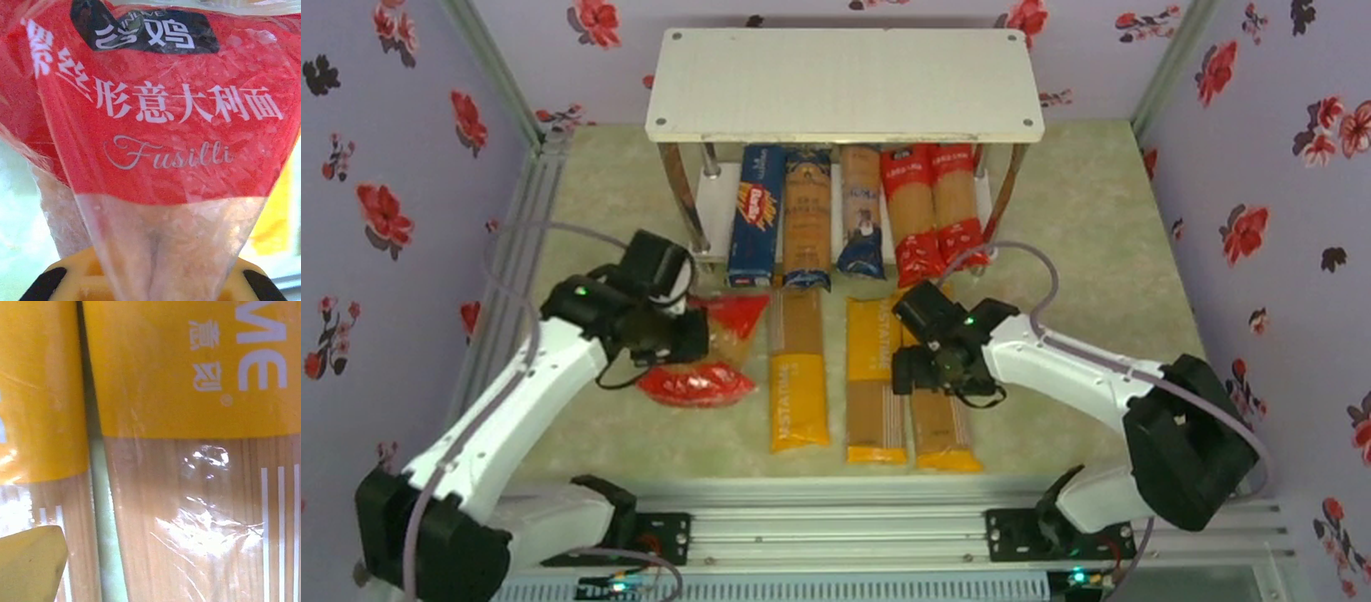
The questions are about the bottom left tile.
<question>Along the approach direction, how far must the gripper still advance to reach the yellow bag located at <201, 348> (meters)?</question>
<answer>0.024</answer>
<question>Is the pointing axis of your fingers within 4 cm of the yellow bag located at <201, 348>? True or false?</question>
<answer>false</answer>
